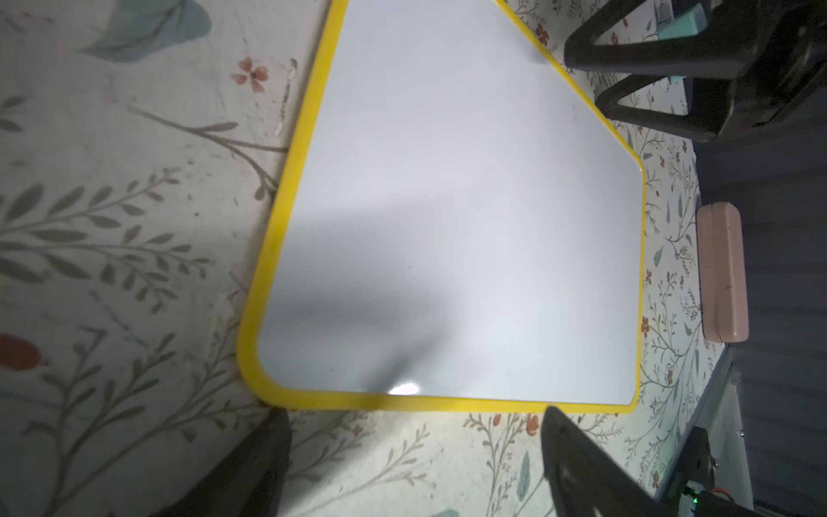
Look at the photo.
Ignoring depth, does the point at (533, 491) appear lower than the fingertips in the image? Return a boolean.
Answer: True.
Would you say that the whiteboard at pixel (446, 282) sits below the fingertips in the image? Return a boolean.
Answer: False.
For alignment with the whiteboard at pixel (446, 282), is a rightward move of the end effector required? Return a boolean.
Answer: true
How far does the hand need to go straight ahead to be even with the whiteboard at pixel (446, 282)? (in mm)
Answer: In the gripper's forward direction, the gap from the tips to the whiteboard at pixel (446, 282) measures 55 mm.
